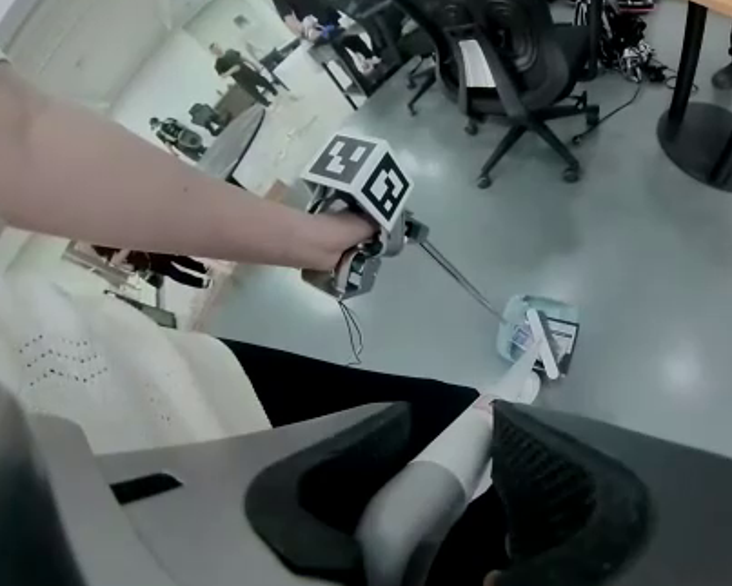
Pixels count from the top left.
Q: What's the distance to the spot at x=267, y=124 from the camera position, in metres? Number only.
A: 4.290
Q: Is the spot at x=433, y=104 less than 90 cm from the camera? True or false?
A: False.
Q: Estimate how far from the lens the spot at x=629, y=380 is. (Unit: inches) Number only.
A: 23.7
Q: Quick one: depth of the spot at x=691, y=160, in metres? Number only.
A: 0.543
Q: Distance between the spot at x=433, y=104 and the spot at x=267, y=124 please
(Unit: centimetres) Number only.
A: 376.6
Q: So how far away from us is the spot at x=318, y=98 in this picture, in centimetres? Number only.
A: 363.4
